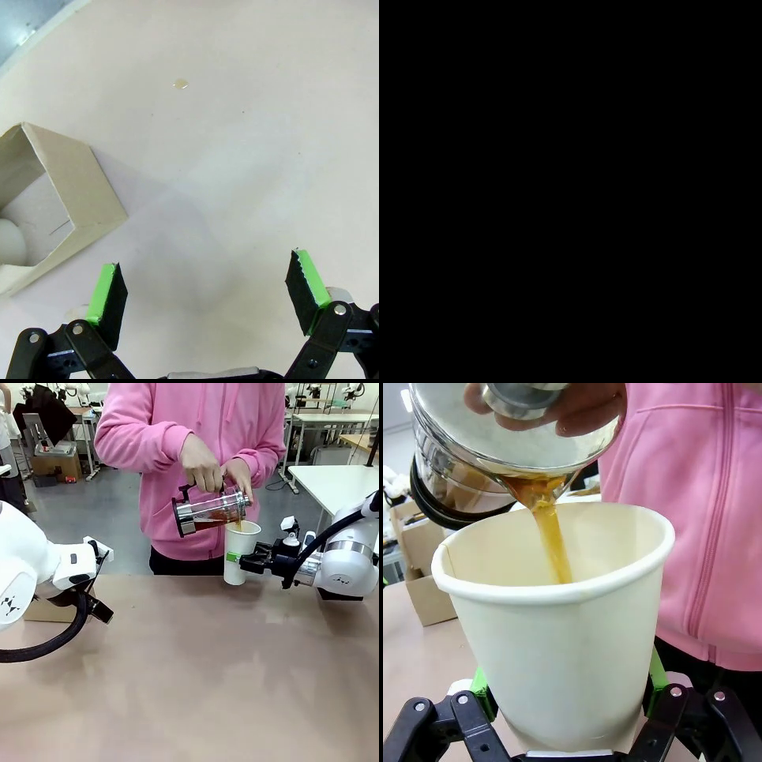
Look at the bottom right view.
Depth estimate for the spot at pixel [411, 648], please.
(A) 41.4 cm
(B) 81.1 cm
(A) 41.4 cm

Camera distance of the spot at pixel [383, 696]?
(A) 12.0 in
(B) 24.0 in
(A) 12.0 in

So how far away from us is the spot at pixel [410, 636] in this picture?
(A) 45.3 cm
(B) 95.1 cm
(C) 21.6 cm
(A) 45.3 cm

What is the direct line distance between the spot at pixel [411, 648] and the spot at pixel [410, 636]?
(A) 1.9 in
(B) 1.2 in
(A) 1.9 in

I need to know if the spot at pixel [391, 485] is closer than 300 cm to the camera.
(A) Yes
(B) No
(A) Yes

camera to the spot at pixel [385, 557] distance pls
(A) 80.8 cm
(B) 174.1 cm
(B) 174.1 cm

